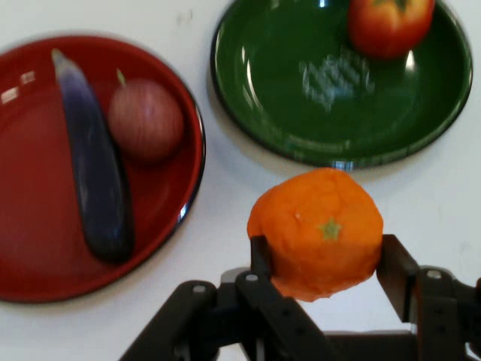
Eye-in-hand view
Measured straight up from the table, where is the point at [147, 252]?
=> 4 centimetres
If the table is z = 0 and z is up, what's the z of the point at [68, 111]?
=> 4 centimetres
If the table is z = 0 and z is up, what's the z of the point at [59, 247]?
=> 0 centimetres
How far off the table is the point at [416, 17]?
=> 5 centimetres
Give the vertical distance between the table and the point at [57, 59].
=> 3 centimetres
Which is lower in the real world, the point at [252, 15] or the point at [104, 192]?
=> the point at [252, 15]
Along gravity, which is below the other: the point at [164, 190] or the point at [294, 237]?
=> the point at [164, 190]
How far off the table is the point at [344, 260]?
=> 20 centimetres
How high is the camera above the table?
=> 36 centimetres
